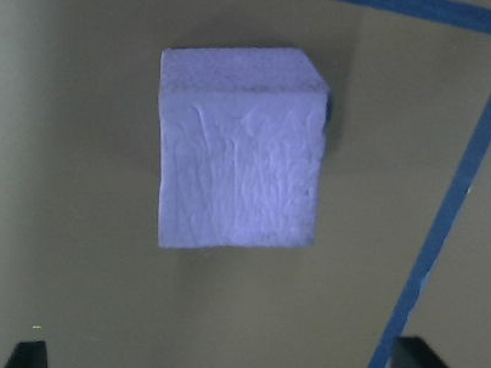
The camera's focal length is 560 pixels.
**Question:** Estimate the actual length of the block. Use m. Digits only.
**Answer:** 0.080

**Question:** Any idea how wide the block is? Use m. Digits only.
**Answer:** 0.055

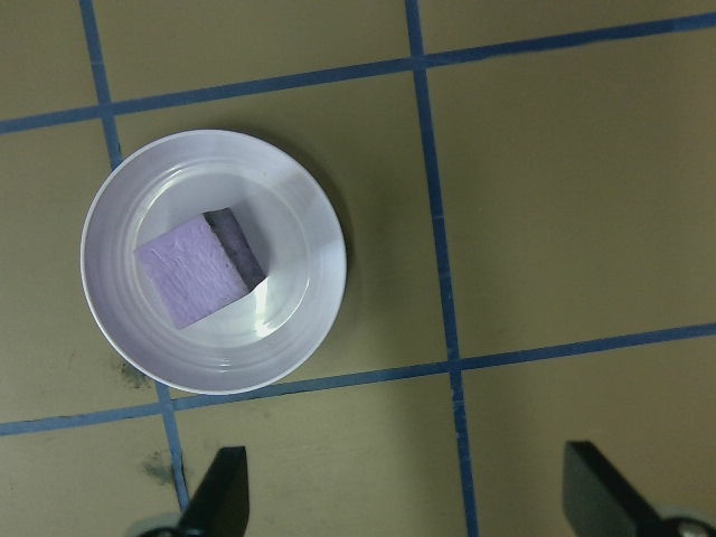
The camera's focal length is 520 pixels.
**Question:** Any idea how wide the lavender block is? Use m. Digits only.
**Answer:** 0.074

